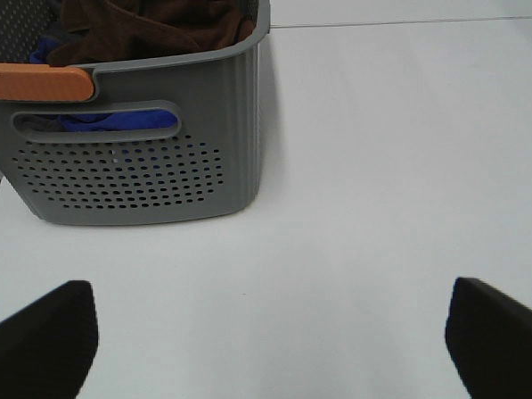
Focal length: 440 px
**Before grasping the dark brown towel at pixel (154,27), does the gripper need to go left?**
Yes.

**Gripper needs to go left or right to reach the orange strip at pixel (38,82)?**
Left.

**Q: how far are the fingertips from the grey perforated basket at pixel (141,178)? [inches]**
11.2 inches.

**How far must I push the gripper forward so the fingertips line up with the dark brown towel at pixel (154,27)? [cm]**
35.9 centimeters.

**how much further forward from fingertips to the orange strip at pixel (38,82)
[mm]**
192 millimeters.

